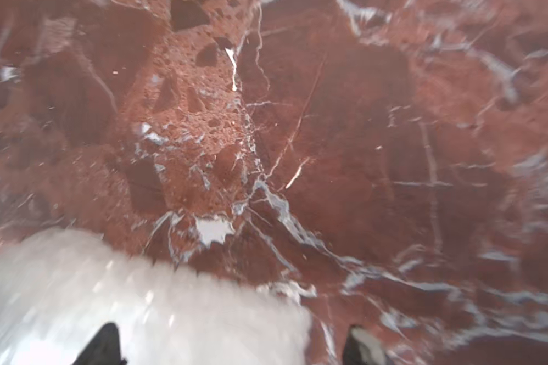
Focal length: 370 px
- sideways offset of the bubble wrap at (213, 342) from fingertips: left: 5 millimetres
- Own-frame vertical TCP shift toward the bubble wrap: down
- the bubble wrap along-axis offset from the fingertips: 15 millimetres
